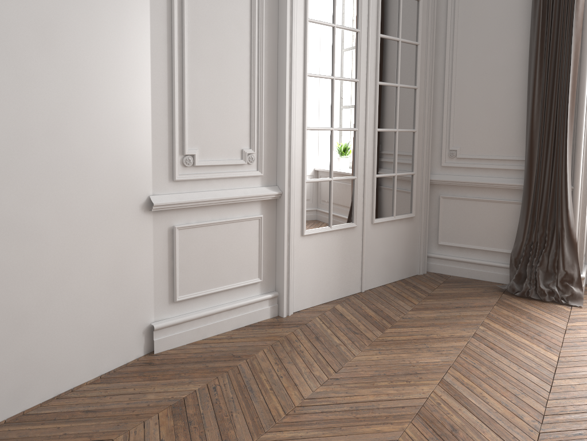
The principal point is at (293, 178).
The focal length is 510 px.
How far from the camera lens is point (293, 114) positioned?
307 cm

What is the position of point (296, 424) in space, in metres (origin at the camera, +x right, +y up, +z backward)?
(0.01, -0.96, -2.00)

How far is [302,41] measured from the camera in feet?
10.2

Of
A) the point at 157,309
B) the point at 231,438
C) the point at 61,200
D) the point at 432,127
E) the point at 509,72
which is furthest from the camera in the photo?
the point at 432,127

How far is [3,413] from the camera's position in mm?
1999

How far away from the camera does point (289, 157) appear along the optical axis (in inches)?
122

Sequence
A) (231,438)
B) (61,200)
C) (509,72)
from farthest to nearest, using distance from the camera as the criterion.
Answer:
1. (509,72)
2. (61,200)
3. (231,438)

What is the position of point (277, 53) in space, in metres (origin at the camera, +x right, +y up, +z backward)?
(-0.10, 0.76, -3.05)

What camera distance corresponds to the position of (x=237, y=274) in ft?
9.73

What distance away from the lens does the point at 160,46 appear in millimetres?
2548

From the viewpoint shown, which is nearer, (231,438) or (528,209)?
(231,438)

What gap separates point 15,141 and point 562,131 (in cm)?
338

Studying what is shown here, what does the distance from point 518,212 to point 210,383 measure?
269cm

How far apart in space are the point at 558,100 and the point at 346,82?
154 cm

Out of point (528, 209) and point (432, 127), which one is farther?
point (432, 127)

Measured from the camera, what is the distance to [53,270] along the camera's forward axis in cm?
214

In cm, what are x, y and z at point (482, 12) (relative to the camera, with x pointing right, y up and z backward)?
(146, 128, -390)

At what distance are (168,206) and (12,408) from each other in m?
1.08

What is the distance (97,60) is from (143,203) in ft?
2.34

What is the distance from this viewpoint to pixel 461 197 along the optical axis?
407cm

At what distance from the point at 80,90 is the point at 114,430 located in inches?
54.8

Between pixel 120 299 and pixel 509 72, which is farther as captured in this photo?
pixel 509 72

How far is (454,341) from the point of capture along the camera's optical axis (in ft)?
9.24
